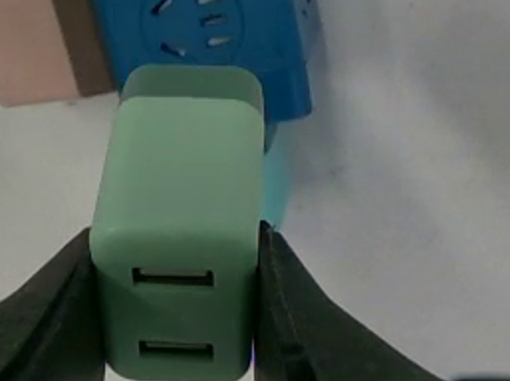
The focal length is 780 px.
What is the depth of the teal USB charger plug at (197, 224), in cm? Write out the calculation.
Actual size ~ 2.5 cm
Edge pixels: (93, 216), (259, 229)
Apparent size = sqrt((259 - 93)**2 + (229 - 216)**2) = 167 px
Depth = focal length * actual size / apparent size = 780 * 2.5 / 167 = 11.7 cm
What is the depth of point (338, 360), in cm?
8.3
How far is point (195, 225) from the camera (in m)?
0.117
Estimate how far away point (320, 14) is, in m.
0.276
